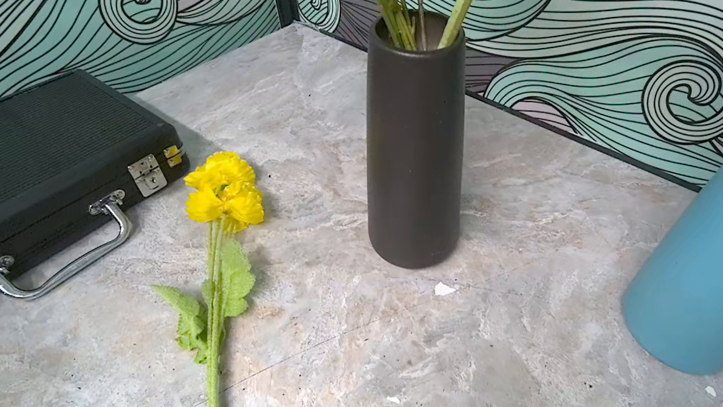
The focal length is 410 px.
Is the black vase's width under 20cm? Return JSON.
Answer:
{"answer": true}
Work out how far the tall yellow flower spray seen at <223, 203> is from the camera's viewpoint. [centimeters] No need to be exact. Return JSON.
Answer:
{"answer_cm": 43}
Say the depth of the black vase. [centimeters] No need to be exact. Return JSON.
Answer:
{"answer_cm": 30}
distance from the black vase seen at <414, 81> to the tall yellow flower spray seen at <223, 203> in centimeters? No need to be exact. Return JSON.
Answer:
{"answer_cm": 25}
